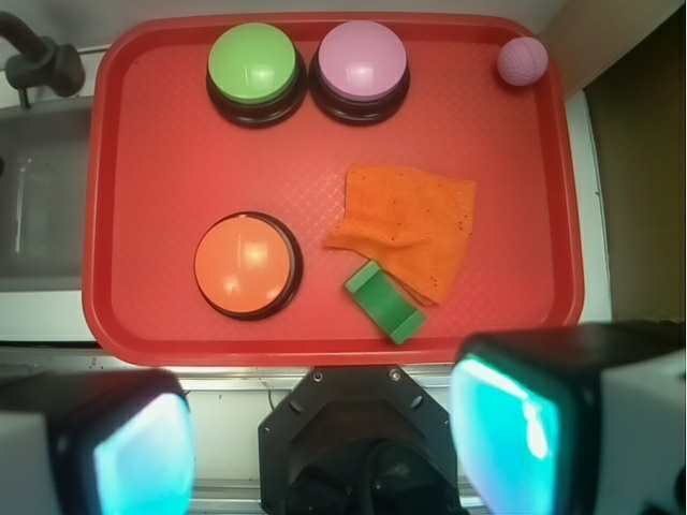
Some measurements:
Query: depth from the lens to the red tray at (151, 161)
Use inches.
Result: 11 in
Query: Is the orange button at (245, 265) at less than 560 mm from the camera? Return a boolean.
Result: true
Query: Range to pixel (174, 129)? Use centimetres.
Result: 29 cm
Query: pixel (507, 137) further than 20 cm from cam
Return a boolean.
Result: true
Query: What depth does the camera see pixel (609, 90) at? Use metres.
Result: 0.28 m
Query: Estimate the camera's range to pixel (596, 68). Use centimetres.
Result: 26 cm
